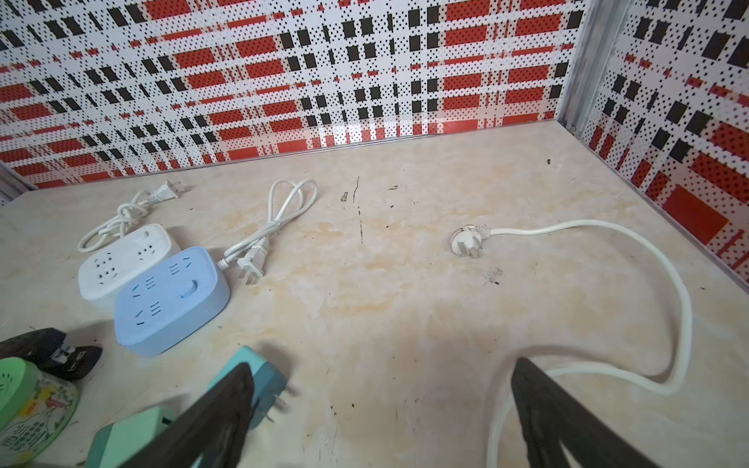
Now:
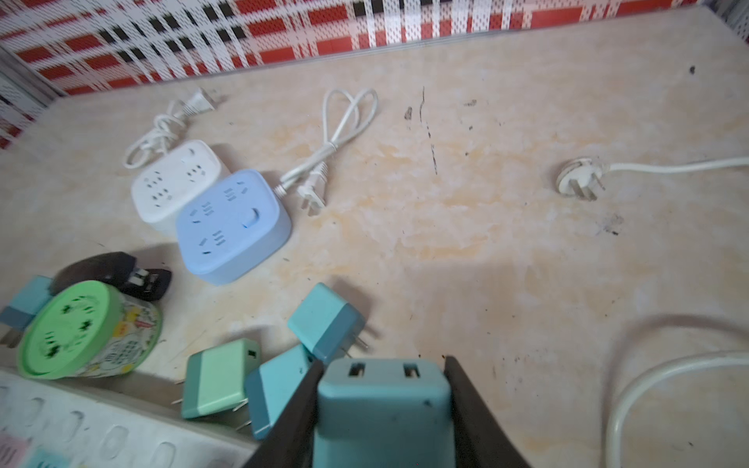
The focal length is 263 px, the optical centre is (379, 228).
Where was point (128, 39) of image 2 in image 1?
[109, 142]
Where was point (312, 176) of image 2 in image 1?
[252, 249]
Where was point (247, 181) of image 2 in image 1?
[193, 256]
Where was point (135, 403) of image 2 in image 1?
out of view
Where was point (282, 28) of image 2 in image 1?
[248, 134]
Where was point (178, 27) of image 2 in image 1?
[157, 133]
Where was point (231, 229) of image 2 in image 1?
[169, 299]
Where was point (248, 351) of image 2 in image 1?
[162, 419]
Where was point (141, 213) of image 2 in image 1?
[83, 292]
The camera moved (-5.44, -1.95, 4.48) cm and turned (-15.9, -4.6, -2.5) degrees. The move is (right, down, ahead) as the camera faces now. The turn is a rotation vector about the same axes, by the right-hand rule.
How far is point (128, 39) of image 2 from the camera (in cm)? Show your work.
Same point in image 1: (109, 142)
Lens distortion: small, but non-square pixels can throw off triangulation
Estimated depth ≈ 48.9 cm
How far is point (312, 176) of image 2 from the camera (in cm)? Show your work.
Same point in image 1: (252, 249)
Lens distortion: small
With the camera's turn undone = (252, 249) rotated by (15.9, 4.6, 2.5) degrees = (276, 171)
Parallax in x = 276 - 312 = -36 px
Pixels from centre = 276 - 379 = -103 px
Depth = (focal length × move right - pixels from centre × move ahead) / parallax = (263 × (-5.44) - (-103) × 4.48) / (-36) = (-1430.72 - (-461.44)) / (-36) = -969.28 / (-36) = 26.9 cm
